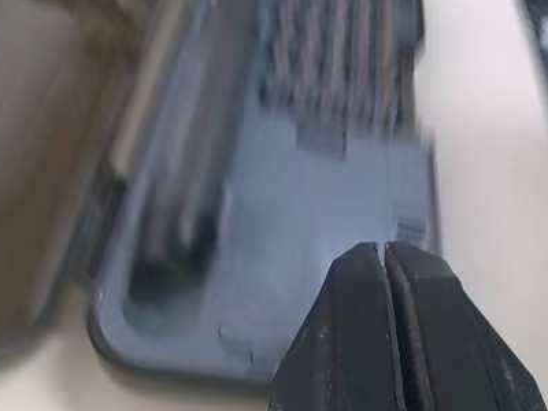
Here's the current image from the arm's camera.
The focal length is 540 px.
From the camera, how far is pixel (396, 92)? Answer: 17.0 cm
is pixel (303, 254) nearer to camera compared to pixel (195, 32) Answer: yes
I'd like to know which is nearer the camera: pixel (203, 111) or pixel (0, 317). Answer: pixel (0, 317)
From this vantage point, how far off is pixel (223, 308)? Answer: 12.1 cm
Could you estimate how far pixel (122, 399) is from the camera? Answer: 12.1 cm
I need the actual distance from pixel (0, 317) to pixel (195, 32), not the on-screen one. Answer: 9.0 cm
